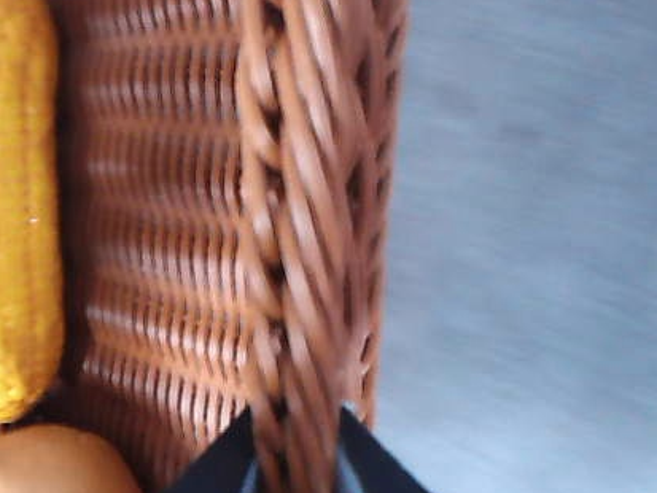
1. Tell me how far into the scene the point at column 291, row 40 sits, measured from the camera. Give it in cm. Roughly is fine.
10 cm
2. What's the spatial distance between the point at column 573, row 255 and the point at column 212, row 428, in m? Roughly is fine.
0.14 m
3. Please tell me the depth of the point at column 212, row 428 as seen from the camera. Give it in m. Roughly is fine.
0.19 m
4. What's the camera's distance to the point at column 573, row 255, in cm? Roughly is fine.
25 cm
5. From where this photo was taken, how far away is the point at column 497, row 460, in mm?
269 mm
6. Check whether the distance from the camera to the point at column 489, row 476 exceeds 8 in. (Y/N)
Y
